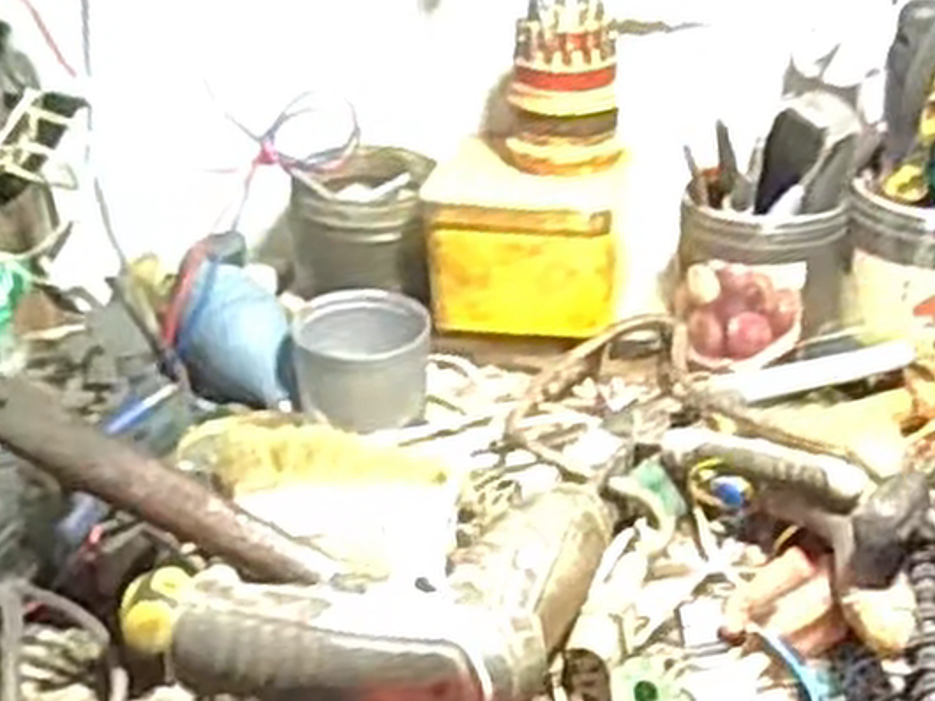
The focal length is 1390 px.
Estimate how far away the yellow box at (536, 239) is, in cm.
71.6
